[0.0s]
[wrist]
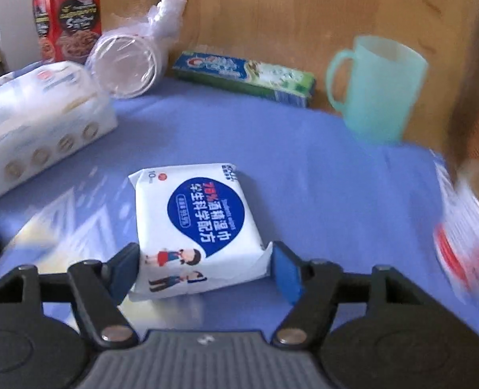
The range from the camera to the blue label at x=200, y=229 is 14.1 centimetres.
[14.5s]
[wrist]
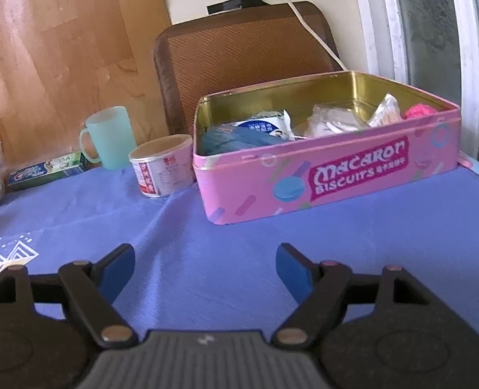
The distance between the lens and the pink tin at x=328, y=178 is 26.4 centimetres.
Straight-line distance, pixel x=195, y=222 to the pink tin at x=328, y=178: 13.4 centimetres.
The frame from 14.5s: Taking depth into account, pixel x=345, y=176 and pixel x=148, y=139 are 44.2 centimetres apart.
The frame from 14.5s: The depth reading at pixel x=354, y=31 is 55.7 centimetres.
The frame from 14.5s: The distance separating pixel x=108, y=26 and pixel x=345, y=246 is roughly 55.7 centimetres.
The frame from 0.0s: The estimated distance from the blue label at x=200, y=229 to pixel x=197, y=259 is 1.7 centimetres.
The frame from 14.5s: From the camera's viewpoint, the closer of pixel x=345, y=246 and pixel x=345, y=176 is pixel x=345, y=246.
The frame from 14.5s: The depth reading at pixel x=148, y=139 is 58.6 centimetres.
